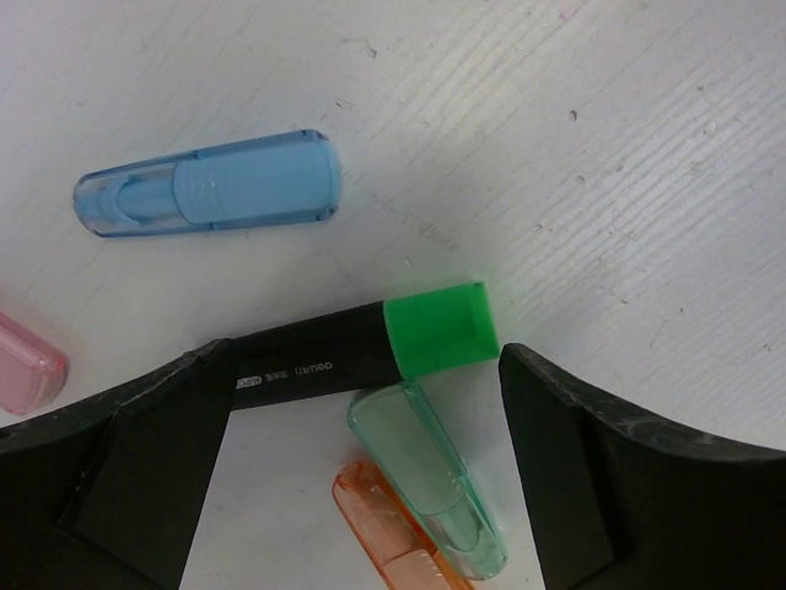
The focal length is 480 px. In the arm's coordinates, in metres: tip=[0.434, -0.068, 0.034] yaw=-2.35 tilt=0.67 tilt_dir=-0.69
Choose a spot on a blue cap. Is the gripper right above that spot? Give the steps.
Blue cap: pixel (276, 178)
Where the gripper would land: (366, 353)
Gap right in the image ~ -0.025 m
Gap up in the image ~ 0.052 m
Image right, in the arm's axes = (cos(yaw), sin(yaw)) = (cos(-2.35), sin(-2.35)) = (-0.703, -0.711)
Image up, in the arm's axes = (-sin(yaw), cos(yaw)) = (0.711, -0.703)
Move = gap right * image right + gap up * image up = -0.025 * (-0.703, -0.711) + 0.052 * (0.711, -0.703) = (0.055, -0.019) m
New position = tip + move = (0.434, -0.068) + (0.055, -0.019) = (0.489, -0.087) m
Length of the move = sqrt(0.055**2 + (-0.019)**2) = 0.058 m
Lined up (within 0.02 m)? 0.058 >= 0.02, so no
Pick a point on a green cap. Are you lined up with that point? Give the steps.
Green cap: pixel (440, 331)
Where the gripper would land: (366, 353)
Gap right in the image ~ 0.023 m
Gap up in the image ~ 0.008 m
Image right, in the arm's axes = (cos(yaw), sin(yaw)) = (cos(-2.35), sin(-2.35)) = (-0.703, -0.711)
Image up, in the arm's axes = (-sin(yaw), cos(yaw)) = (0.711, -0.703)
Move = gap right * image right + gap up * image up = 0.023 * (-0.703, -0.711) + 0.008 * (0.711, -0.703) = (-0.010, -0.022) m
New position = tip + move = (0.434, -0.068) + (-0.010, -0.022) = (0.424, -0.090) m
Length of the move = sqrt((-0.010)**2 + (-0.022)**2) = 0.024 m
Lined up (within 0.02 m)? 0.024 >= 0.02, so no
